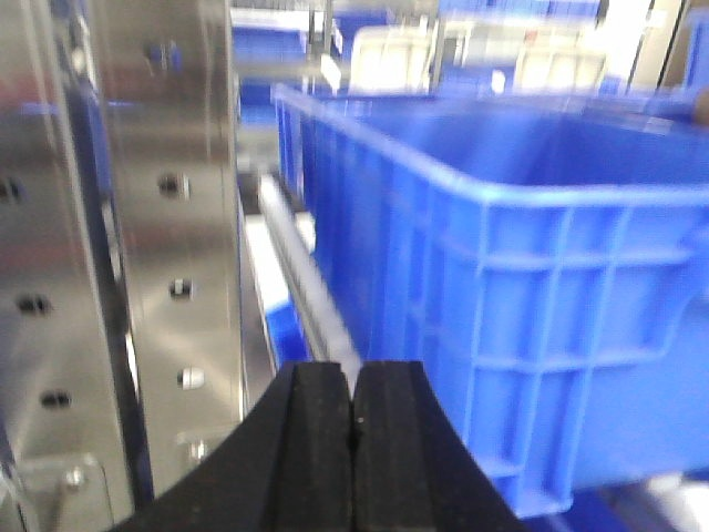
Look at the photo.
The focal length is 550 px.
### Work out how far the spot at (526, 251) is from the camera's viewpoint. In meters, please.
0.217 m.

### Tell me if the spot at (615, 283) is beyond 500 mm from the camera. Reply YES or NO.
NO.

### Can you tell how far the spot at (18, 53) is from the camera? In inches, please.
7.2 in.

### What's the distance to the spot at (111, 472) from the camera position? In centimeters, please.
27.4 cm.

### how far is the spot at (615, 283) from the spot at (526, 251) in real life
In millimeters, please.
58 mm.

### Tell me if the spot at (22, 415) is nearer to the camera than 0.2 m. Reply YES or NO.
NO.

